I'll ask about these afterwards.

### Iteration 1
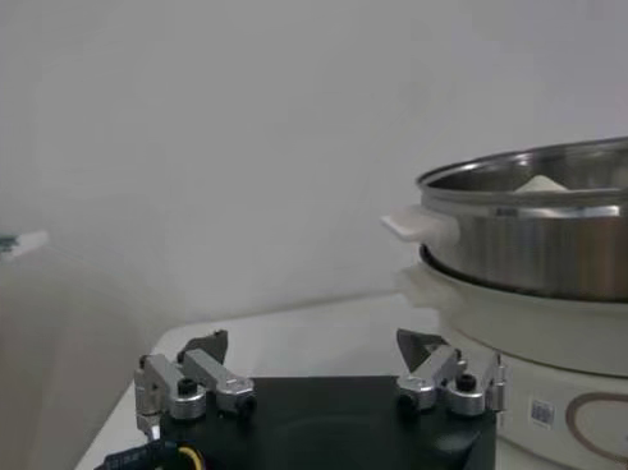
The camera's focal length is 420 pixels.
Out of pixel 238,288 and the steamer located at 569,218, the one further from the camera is pixel 238,288.
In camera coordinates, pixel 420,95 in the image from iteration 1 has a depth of 65.2 cm.

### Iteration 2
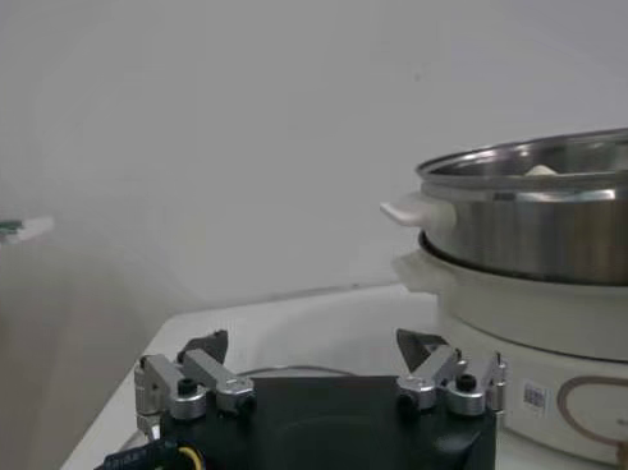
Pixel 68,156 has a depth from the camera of 65.9 cm.
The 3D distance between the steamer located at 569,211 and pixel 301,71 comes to 47.6 cm.
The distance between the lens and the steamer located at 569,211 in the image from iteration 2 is 26.6 cm.

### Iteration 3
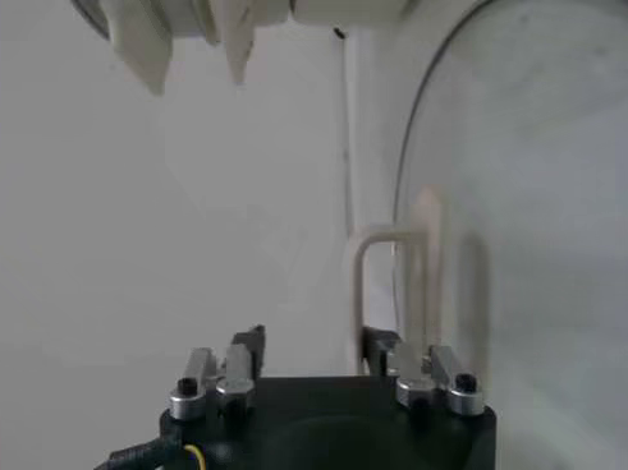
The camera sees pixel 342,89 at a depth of 57.8 cm.
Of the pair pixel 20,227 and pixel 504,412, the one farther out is pixel 20,227.
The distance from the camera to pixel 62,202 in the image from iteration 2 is 67.5 cm.
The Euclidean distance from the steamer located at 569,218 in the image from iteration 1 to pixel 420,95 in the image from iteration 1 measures 43.7 cm.
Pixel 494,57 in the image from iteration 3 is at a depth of 20.9 cm.
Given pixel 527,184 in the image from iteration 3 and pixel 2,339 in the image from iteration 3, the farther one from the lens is pixel 2,339 in the image from iteration 3.
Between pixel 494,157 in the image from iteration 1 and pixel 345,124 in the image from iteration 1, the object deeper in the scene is pixel 345,124 in the image from iteration 1.
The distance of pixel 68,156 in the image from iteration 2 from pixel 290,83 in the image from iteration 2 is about 37.8 cm.
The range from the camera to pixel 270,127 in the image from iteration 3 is 57.5 cm.
